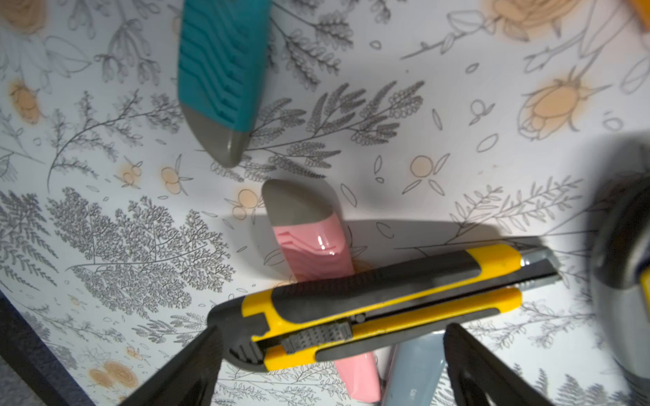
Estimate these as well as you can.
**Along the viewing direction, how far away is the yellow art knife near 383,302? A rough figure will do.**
Depth: 0.10 meters.

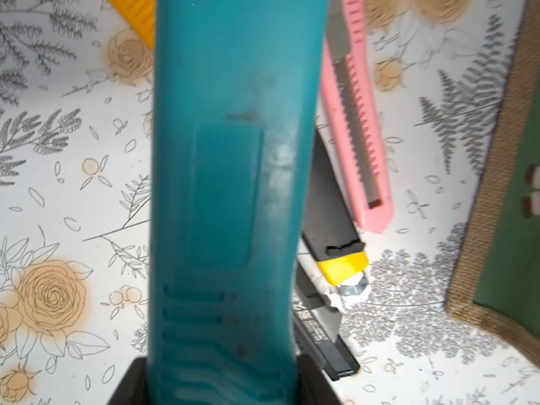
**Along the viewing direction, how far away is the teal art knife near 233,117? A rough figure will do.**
Depth: 0.06 meters.

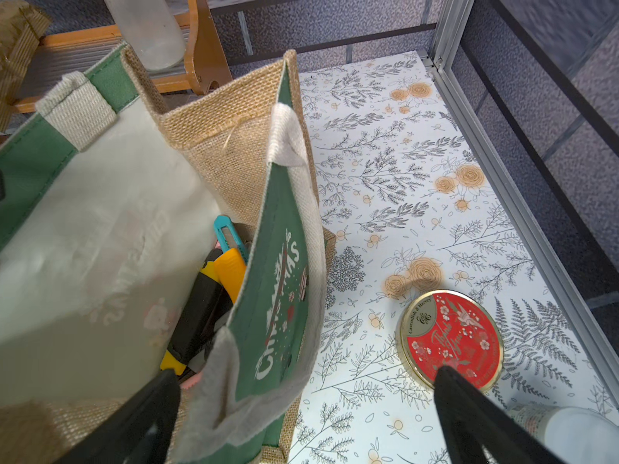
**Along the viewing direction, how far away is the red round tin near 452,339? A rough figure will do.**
Depth: 0.27 meters.

